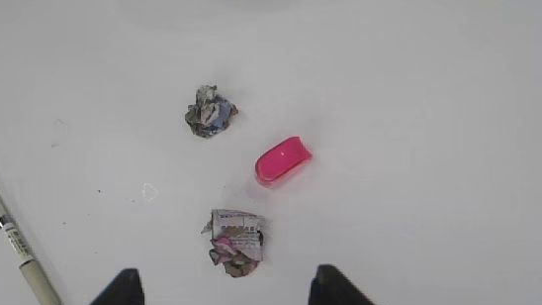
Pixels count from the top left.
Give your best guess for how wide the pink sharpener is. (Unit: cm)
It measures about 2.0 cm.

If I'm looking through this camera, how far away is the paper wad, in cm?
I'd say 31.4 cm.

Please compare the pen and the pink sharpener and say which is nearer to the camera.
It looks like the pink sharpener is nearer.

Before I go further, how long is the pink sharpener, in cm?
Somewhere around 3.9 cm.

